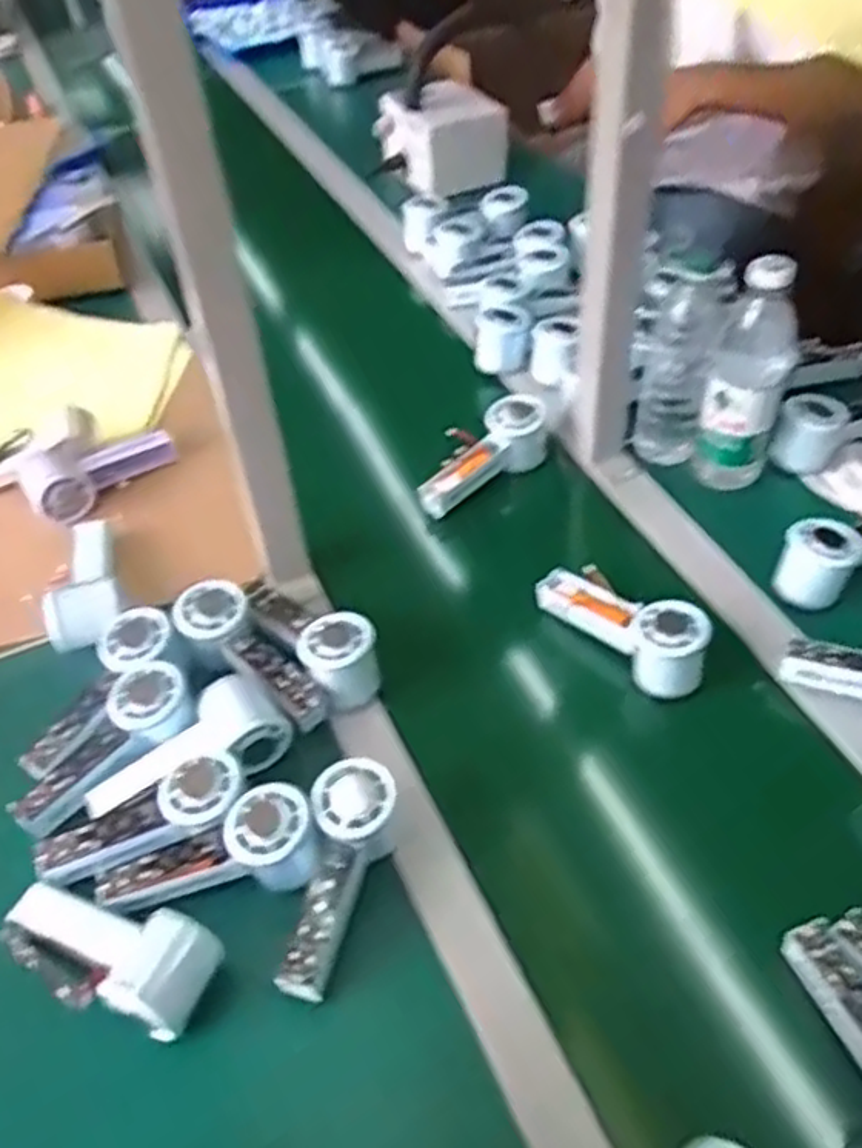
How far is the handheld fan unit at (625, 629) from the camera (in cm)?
75.4
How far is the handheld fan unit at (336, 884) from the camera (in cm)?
62.9
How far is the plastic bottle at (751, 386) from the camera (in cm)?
84.6
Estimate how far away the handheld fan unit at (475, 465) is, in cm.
93.0
